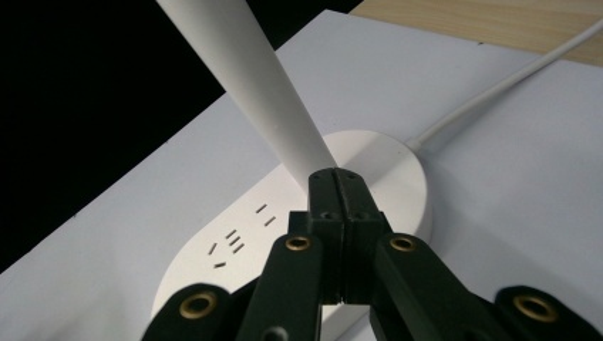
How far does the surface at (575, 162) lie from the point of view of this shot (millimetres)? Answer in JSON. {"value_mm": 162}
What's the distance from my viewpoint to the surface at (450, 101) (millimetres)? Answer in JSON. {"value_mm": 220}
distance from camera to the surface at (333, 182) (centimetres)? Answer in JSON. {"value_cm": 9.7}
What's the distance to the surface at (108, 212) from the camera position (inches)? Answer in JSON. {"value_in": 12.7}
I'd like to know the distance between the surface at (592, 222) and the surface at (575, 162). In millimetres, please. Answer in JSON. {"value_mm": 35}
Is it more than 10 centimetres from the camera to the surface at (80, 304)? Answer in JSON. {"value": true}
